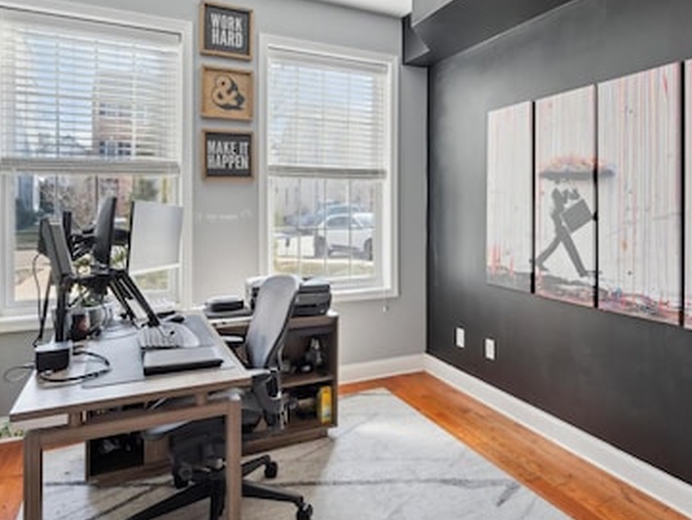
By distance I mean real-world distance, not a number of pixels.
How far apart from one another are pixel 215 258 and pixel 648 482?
2679mm

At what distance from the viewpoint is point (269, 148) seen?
3590 mm

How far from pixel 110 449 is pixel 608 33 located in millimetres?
3201

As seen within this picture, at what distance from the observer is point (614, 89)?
7.67ft

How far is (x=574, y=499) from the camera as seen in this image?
240cm

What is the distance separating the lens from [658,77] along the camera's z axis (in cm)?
212

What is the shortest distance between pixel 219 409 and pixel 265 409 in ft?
1.24

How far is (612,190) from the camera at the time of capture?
2.41 m

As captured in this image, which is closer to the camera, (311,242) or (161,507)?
(161,507)

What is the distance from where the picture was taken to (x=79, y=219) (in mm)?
3190

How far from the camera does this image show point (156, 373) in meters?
1.86

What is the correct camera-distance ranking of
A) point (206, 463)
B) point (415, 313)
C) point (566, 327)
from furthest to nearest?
point (415, 313) → point (566, 327) → point (206, 463)

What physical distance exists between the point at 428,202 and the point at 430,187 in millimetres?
124

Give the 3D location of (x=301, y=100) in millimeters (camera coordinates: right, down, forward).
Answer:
(-301, -1140, 3662)

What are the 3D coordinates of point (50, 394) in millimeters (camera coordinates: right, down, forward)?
(-880, 391, 1726)

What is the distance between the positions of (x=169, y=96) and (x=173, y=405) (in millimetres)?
1963

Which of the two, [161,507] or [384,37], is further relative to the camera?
[384,37]

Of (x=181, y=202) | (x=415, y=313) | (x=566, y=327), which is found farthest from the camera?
(x=415, y=313)

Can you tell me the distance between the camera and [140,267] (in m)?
2.41

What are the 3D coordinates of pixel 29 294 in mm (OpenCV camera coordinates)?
(-1769, 172, 3180)

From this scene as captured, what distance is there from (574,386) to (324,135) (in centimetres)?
230

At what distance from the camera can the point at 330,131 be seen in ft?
12.4
